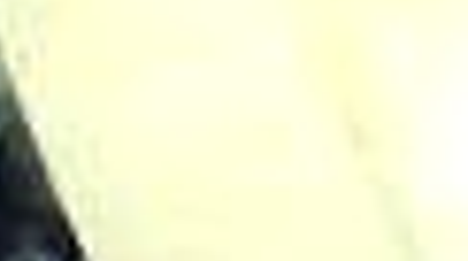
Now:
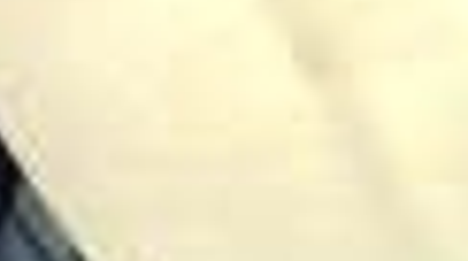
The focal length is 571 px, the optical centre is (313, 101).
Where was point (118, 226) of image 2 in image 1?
out of view
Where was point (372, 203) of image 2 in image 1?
out of view
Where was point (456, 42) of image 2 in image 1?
out of view
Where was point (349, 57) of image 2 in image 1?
[392, 142]
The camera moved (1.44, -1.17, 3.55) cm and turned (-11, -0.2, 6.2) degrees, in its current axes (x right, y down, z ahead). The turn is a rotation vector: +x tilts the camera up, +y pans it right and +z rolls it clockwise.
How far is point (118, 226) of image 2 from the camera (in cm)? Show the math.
In image 1: out of view, so can't triangulate
Estimated depth ≈ 22.6 cm
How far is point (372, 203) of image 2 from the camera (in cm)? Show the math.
In image 1: out of view, so can't triangulate
Estimated depth ≈ 13.8 cm
